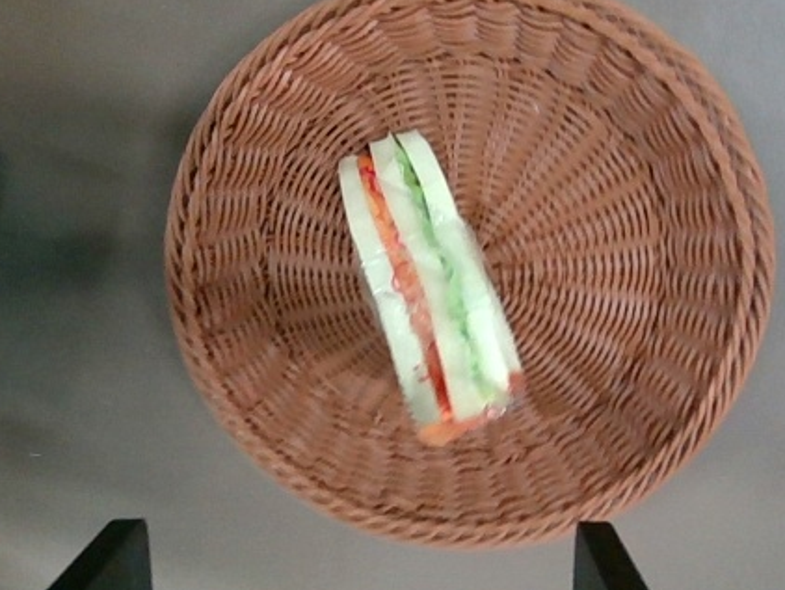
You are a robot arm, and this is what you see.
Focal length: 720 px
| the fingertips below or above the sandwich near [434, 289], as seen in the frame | below |
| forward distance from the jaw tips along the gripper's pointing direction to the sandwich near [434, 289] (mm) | 153 |
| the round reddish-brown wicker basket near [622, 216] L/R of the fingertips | right |
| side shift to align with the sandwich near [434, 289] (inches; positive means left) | -0.7 |
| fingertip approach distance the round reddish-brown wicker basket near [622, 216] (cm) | 21.9 |
